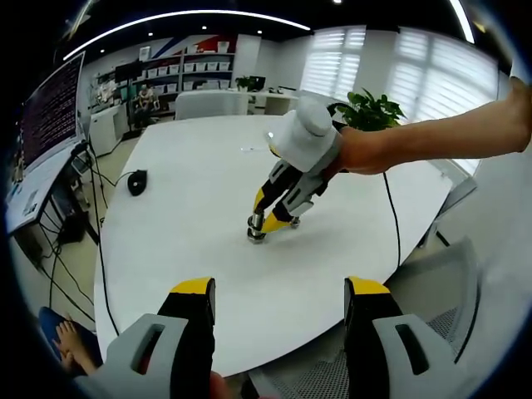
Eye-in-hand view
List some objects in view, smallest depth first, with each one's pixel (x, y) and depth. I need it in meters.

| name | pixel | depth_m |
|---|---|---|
| black computer mouse | [137, 181] | 0.356 |
| green potted plant | [364, 112] | 0.776 |
| green potted plant | [243, 82] | 2.489 |
| white storage box | [158, 90] | 2.865 |
| white storage box | [200, 66] | 2.996 |
| white storage box | [188, 86] | 3.173 |
| white storage box | [224, 84] | 3.526 |

